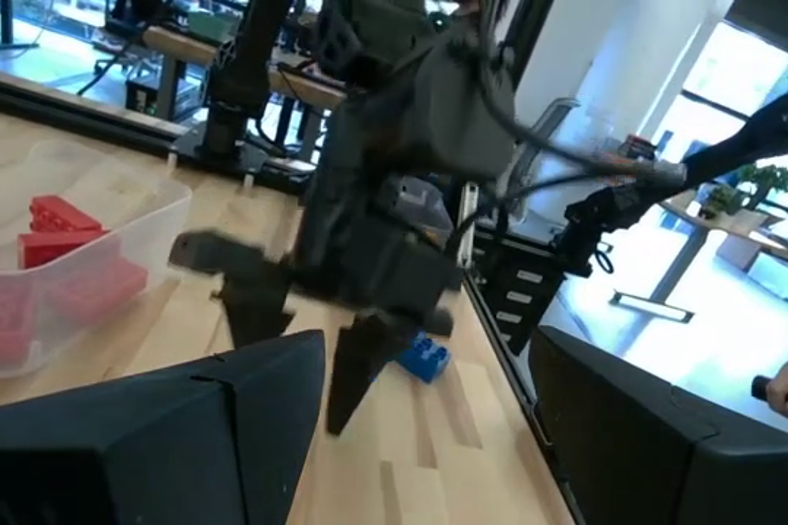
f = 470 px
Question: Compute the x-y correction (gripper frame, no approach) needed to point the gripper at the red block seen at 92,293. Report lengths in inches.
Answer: 8.2 inches to the left / 2.8 inches down

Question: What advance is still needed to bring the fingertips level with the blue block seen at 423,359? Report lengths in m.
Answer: about 0.270 meters

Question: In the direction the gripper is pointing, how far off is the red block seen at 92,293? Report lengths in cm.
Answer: about 19.6 centimeters

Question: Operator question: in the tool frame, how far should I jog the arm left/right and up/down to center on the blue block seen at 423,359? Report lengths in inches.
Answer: 0.9 inches to the right / 6.5 inches down

